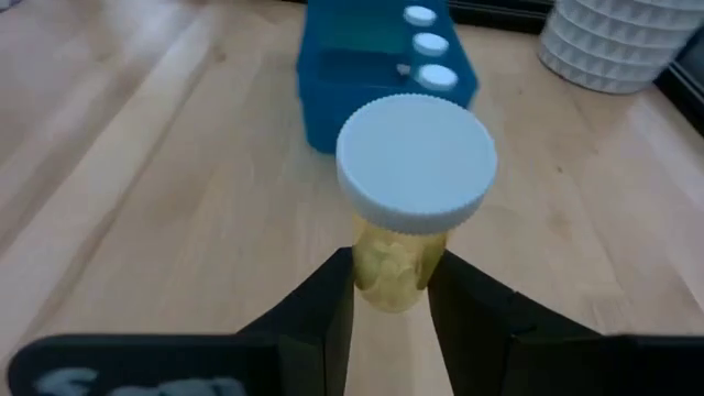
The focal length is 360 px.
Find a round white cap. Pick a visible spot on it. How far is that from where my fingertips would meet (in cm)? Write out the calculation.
Where the fingertips would meet: pixel (388, 260), depth ≈ 10.9 cm
Round white cap: pixel (416, 153), depth ≈ 5.9 cm
Forward = object depth − fingertip depth = 5.9 − 10.9 = -5.0 cm
Right of the fingertips ≈ 0.0 cm
Down from the fingertips ≈ -2.6 cm
Total distance = √(forward² + right² + down²) = √((-5.0)² + 0.0² + (-2.6)²) = 5.6 cm
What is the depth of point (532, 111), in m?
0.347
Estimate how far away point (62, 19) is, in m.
0.370
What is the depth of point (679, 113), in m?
0.371
